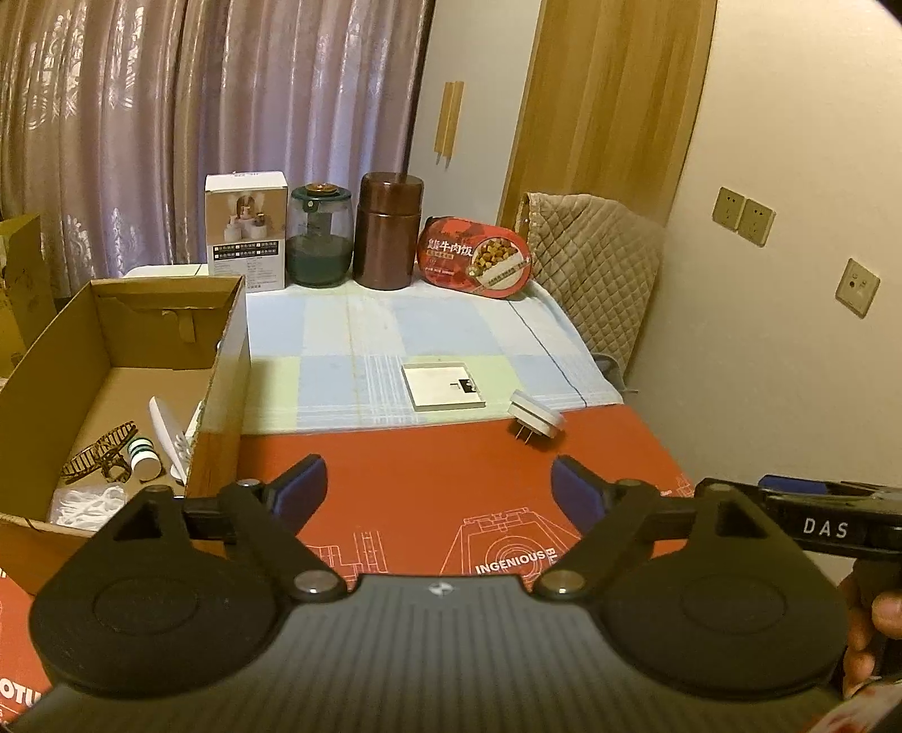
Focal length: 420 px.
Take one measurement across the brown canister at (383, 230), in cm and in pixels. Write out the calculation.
Real span ≈ 10.8 cm
Edges: (356, 227), (418, 234)
Apparent span = √((418 − 356)² + (234 − 227)²) = 62 px
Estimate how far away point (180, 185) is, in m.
1.194
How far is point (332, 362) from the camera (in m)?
0.535
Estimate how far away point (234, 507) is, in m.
0.082
